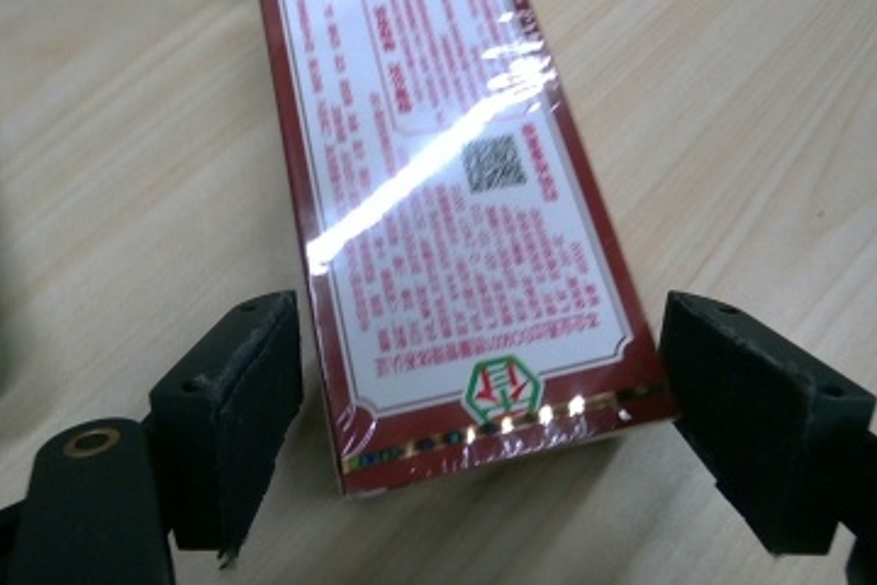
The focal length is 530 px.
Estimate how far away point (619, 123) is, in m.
0.139
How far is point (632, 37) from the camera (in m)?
0.148
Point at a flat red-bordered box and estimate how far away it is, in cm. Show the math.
Location: (454, 230)
Edge pixels: (299, 250), (599, 196)
Apparent size = sqrt((599 - 299)^2 + (250 - 196)^2) = 305 px
Physical size ≈ 5.8 cm
Depth = focal length * physical size / apparent size = 530 * 5.8 / 305 = 10.1 cm
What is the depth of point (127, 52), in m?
0.137
